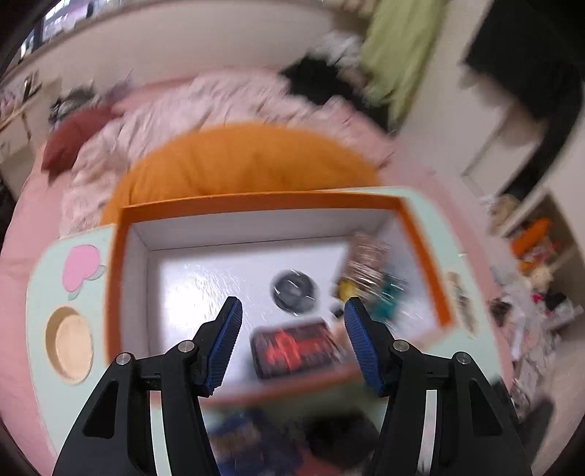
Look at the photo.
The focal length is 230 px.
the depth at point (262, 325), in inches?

6.6

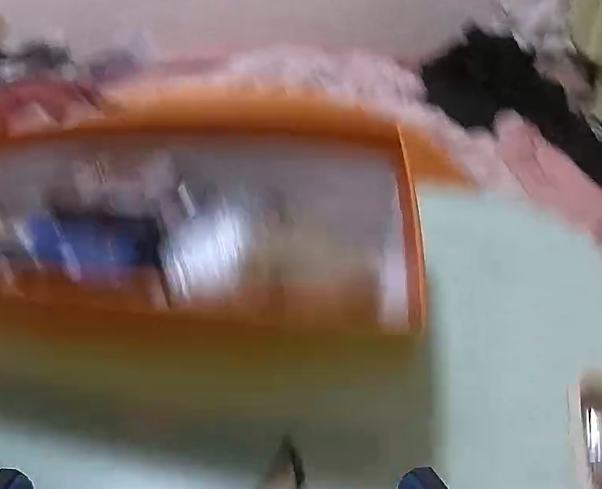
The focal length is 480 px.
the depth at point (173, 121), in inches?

9.3

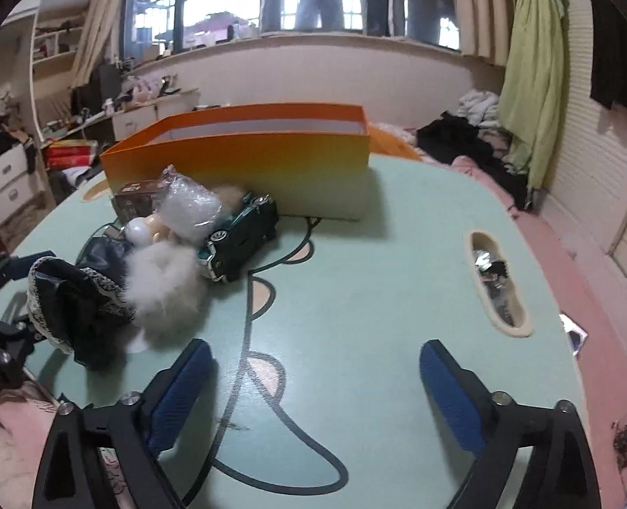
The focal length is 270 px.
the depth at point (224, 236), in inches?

5.6

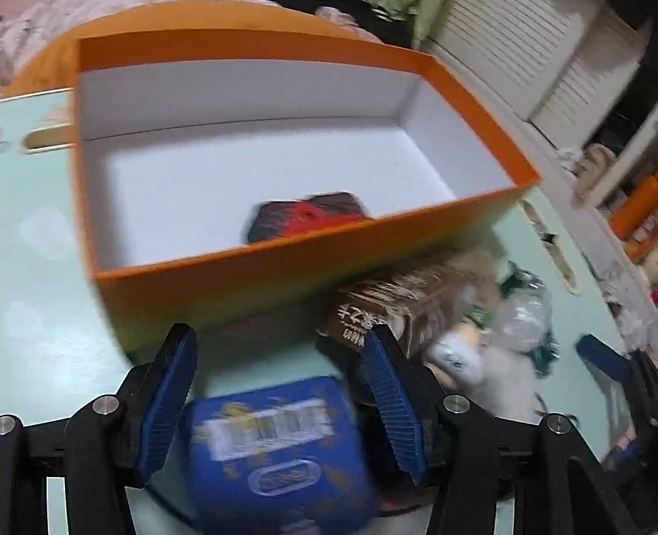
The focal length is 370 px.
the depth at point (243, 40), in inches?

6.3

